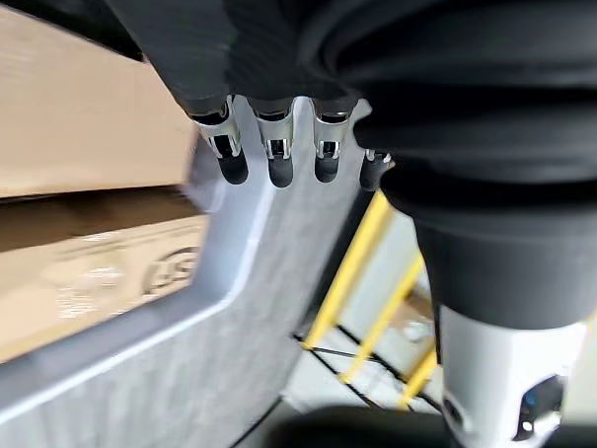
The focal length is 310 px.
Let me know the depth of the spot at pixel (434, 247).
7.7 centimeters
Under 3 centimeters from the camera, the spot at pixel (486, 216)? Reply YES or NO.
NO
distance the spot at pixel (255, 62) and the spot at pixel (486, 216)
6.9 centimeters
